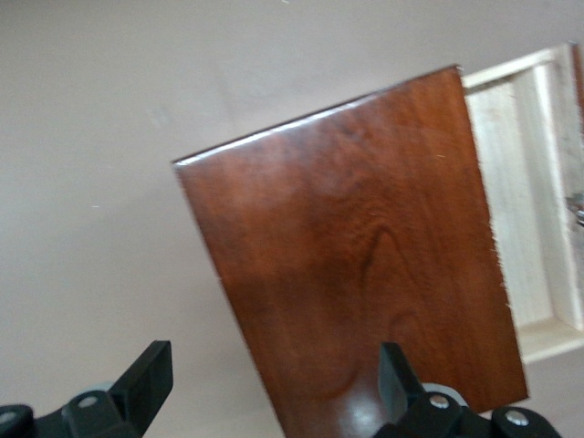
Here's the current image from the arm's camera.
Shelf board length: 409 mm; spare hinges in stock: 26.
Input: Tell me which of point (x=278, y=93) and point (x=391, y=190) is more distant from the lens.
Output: Point (x=278, y=93) is the farther one.
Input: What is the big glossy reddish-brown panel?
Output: It looks like an open cabinet door.
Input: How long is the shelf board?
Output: 409 mm
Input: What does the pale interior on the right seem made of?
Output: Light-coloured wood
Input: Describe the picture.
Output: A tilted view shows a glossy brown cabinet door standing open beside a pale interior, with a plain greyish wall behind and two black gripper fingers at the bottom.
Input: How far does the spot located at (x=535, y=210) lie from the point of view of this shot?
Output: 41.0 cm, roughly.
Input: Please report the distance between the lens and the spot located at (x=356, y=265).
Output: Looks like 32.6 cm.
